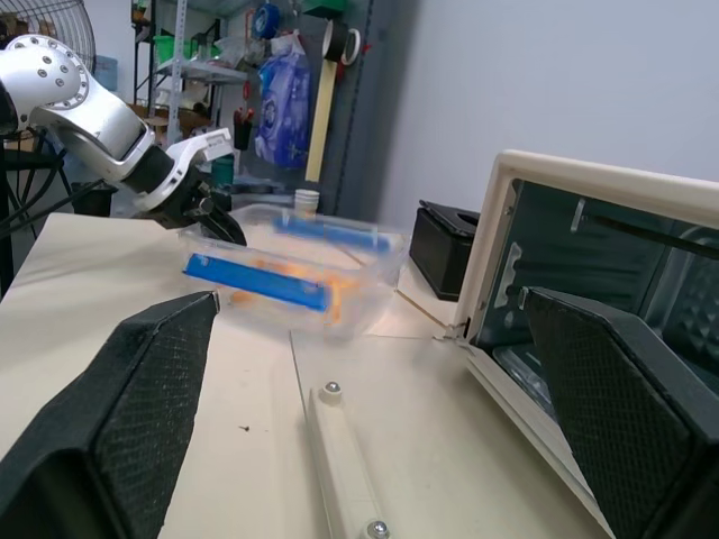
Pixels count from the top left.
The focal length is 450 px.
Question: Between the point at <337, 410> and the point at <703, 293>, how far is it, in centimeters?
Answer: I get 34.3 centimeters.

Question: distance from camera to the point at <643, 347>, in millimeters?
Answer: It's about 67 millimeters away.

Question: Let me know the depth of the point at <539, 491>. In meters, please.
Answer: Looks like 0.253 meters.

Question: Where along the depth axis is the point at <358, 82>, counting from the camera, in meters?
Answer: It's about 1.072 meters away.

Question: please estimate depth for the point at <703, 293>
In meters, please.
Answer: Around 0.385 meters.

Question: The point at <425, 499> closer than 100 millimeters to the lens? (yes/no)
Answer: no

